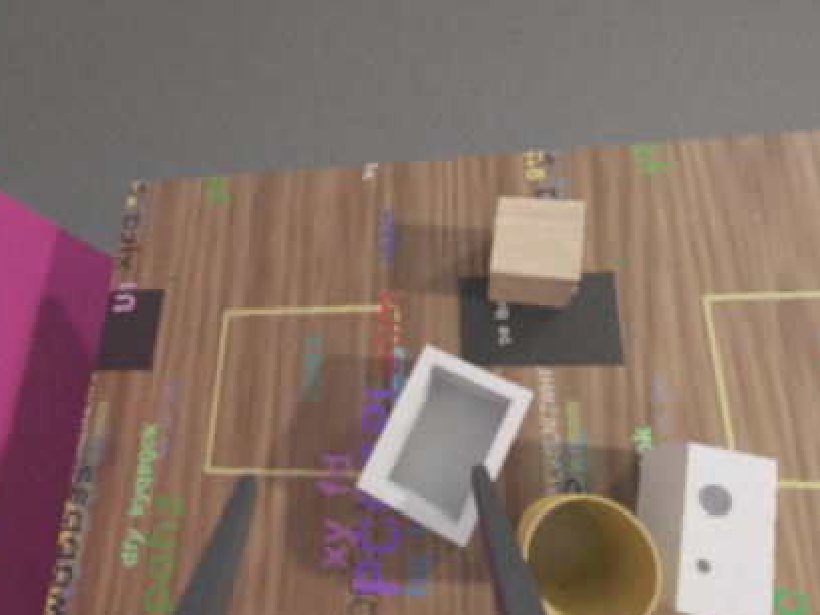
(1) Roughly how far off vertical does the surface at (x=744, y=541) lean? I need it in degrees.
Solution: 90
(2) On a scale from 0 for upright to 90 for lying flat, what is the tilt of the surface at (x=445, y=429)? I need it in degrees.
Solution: 90
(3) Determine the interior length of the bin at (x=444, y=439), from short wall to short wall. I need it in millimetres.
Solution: 69
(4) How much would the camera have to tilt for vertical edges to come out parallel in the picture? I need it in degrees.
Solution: 70
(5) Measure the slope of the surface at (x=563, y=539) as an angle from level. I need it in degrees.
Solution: 0
